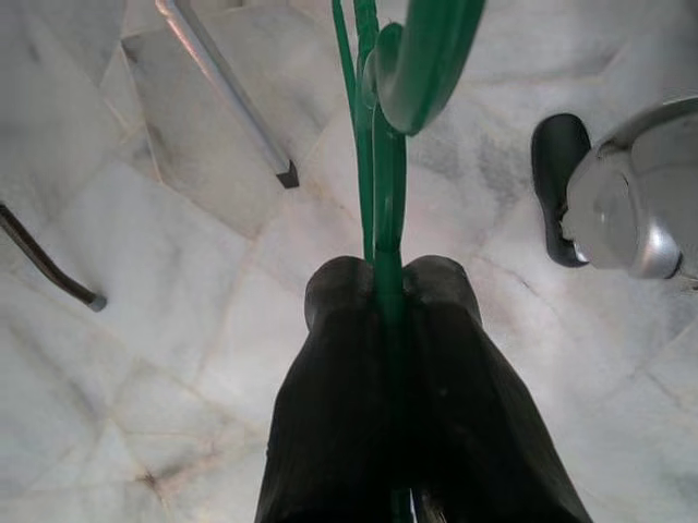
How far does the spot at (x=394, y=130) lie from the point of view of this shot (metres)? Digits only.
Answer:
0.075
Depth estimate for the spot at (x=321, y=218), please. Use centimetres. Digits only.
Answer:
60.9
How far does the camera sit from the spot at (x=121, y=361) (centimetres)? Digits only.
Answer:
74.4
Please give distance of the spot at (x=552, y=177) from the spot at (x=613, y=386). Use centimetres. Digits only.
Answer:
31.0
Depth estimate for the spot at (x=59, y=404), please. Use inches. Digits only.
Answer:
31.9
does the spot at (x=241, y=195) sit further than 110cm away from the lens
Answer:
No.
